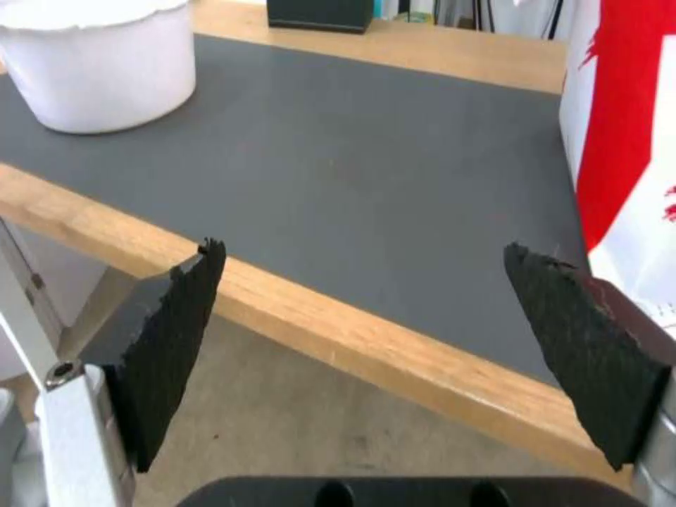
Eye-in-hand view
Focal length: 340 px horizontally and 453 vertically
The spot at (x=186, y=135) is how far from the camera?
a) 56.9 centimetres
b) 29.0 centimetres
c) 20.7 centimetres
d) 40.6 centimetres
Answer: d
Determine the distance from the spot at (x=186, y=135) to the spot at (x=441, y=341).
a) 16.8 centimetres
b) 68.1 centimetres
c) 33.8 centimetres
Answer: c
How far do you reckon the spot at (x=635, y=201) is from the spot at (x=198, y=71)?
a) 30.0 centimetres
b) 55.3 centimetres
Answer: b
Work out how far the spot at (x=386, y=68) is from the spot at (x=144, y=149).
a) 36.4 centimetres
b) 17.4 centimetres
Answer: a
